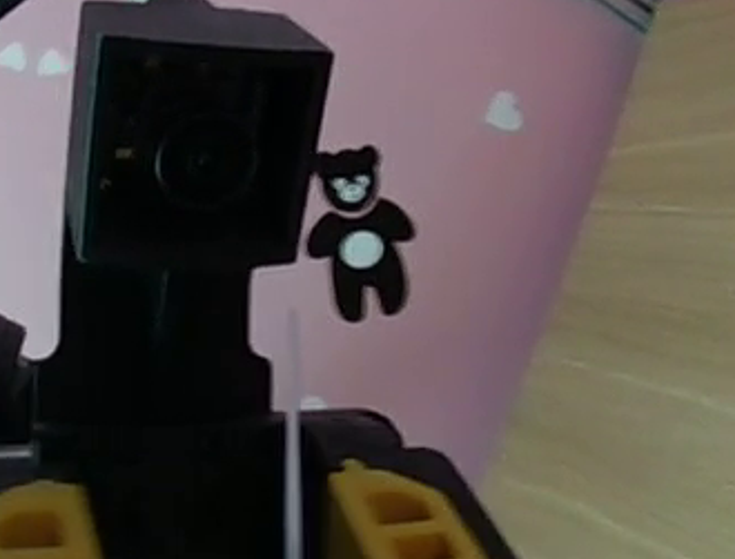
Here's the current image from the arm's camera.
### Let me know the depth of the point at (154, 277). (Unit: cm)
17.6 cm

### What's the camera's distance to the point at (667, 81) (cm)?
73.9 cm

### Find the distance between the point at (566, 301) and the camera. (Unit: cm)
75.4 cm

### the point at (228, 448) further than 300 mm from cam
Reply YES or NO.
NO

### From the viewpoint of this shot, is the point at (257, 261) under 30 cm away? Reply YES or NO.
YES

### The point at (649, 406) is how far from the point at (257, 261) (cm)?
49.6 cm

